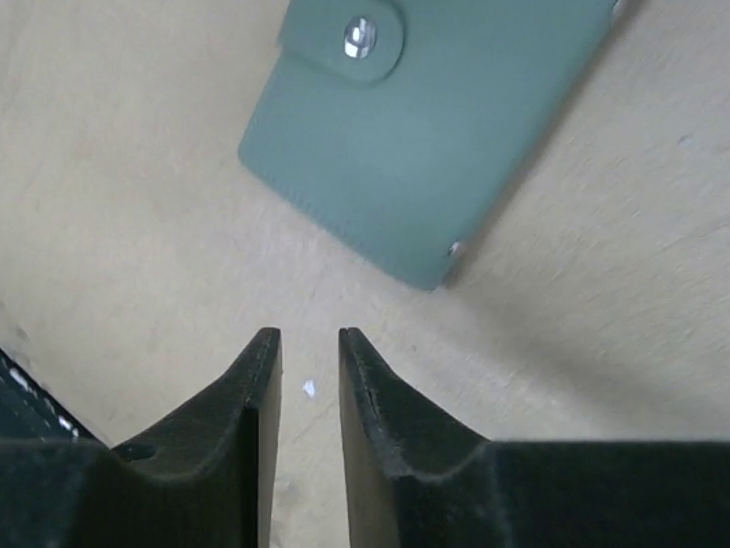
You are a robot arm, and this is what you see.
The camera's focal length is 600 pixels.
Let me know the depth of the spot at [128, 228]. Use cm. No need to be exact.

24 cm.

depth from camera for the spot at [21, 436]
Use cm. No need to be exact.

29 cm from the camera.

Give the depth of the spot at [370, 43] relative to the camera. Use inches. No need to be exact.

It's about 6 in away.

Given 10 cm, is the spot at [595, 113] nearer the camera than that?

No.

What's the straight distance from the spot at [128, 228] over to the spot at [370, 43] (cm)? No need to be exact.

Somewhere around 13 cm.

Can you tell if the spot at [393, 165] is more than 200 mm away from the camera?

No.

